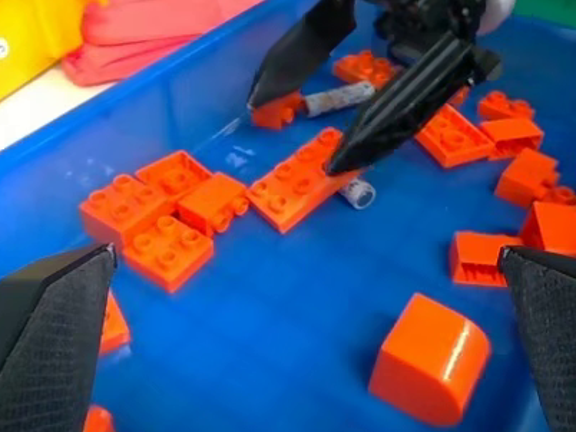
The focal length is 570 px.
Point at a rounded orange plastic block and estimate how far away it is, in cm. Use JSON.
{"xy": [433, 358], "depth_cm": 19.3}
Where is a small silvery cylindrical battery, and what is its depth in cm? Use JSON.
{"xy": [328, 96], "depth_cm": 34.1}
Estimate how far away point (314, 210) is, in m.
0.29
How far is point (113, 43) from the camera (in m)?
0.42
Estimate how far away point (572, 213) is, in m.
0.24
